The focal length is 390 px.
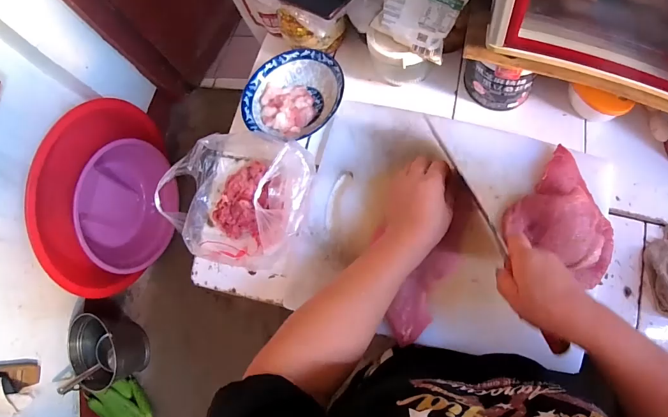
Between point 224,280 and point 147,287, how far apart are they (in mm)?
1313

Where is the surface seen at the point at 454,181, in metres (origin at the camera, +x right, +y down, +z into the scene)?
(0.147, -0.034, 0.466)

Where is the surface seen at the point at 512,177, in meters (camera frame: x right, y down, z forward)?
(0.231, -0.044, 0.473)

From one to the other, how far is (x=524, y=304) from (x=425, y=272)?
0.167 m

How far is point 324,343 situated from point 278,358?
1.89 inches

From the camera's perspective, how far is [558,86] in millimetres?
510

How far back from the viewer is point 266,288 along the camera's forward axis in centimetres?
52.7

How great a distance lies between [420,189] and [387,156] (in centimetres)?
10.7

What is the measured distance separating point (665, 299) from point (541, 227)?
0.223 meters

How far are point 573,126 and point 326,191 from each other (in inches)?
14.68

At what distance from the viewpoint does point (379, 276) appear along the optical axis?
404mm

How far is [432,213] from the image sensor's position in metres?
0.416

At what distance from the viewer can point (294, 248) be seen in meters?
0.522

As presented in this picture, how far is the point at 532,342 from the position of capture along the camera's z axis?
40.7 centimetres

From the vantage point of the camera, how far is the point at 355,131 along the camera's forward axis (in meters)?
0.537

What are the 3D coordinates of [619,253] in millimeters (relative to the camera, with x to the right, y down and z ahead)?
(392, 58, 436)

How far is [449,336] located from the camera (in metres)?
0.439

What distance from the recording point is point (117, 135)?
4.816 ft
